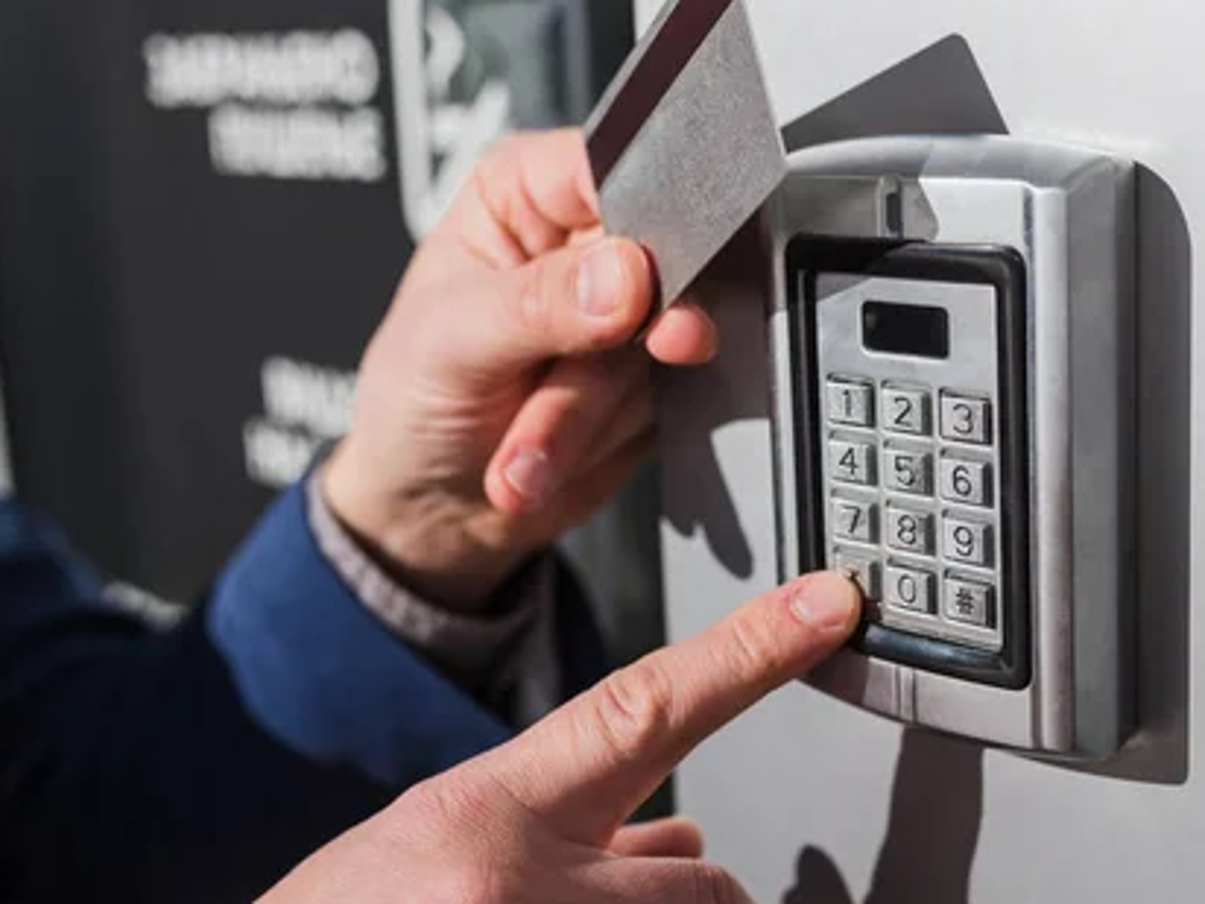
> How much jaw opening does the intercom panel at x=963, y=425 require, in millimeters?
About 75 mm
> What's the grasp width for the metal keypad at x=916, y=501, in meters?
About 0.04 m
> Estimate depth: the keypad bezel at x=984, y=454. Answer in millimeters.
About 516 mm
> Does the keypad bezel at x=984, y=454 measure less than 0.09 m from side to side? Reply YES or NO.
YES
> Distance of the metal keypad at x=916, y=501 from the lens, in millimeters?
About 531 mm
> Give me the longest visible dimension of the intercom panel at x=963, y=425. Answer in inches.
About 5 in
